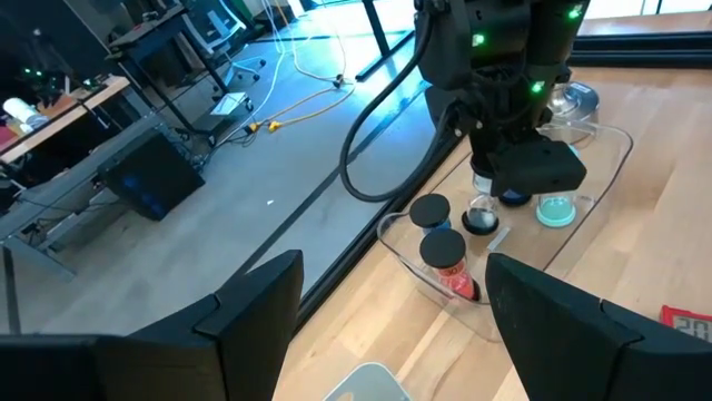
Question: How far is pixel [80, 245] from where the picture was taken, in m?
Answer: I'd say 2.746 meters.

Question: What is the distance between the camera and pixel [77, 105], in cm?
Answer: It's 224.1 centimeters away.

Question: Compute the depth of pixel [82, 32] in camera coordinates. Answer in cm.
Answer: Around 306.1 centimeters.

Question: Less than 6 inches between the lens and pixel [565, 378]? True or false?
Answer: True

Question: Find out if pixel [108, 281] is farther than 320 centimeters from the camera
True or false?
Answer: False

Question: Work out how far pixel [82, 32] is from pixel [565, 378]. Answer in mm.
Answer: It comes to 4129 millimeters.

